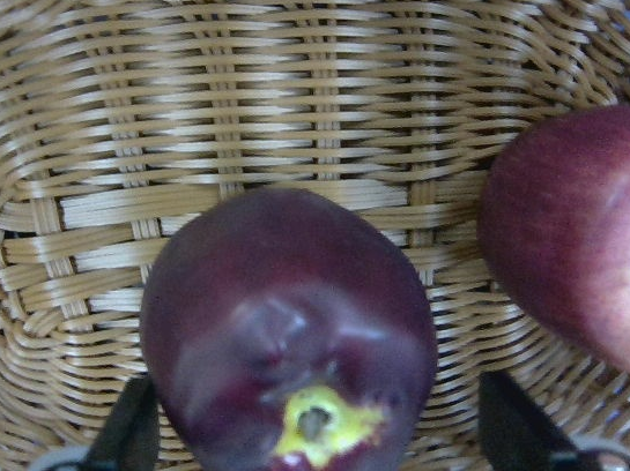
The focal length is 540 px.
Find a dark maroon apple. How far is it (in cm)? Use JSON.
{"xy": [291, 322], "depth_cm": 11.1}
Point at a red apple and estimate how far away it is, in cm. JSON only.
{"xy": [573, 230], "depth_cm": 13.9}
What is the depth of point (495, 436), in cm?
13.5
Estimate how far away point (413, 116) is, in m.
0.19
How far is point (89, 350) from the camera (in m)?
0.19
